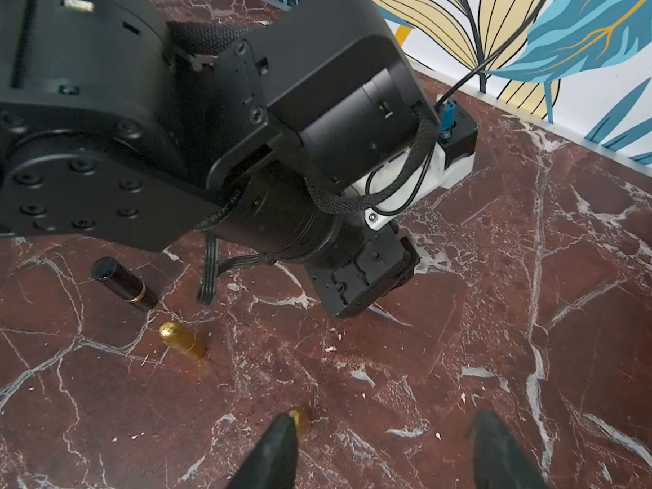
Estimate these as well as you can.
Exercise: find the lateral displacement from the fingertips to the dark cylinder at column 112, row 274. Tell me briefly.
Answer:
From here, 8.8 inches left.
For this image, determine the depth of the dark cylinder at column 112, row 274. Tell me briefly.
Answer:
Approximately 12.3 inches.
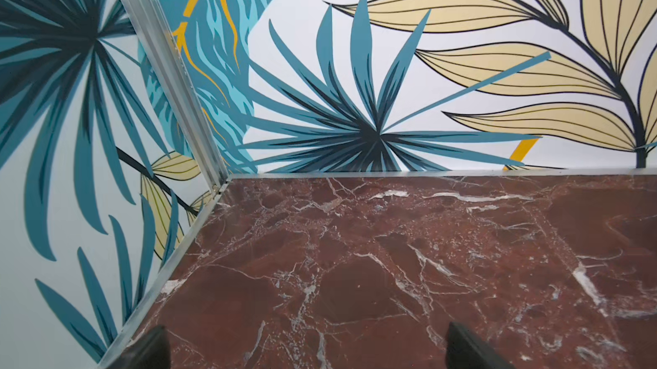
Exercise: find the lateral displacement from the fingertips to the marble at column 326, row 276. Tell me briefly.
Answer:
From here, 0.9 inches right.
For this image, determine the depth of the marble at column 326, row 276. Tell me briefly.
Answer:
Approximately 13.0 inches.
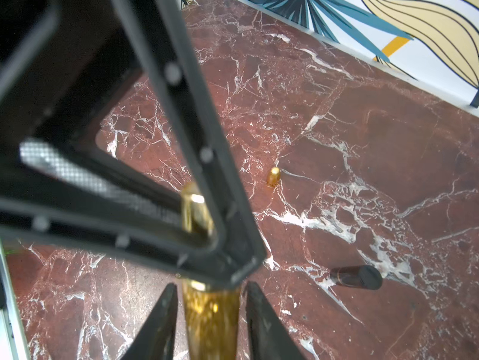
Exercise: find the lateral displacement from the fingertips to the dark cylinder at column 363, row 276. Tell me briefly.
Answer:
From here, 5.7 inches right.
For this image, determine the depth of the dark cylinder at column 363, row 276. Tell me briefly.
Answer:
Approximately 7.5 inches.
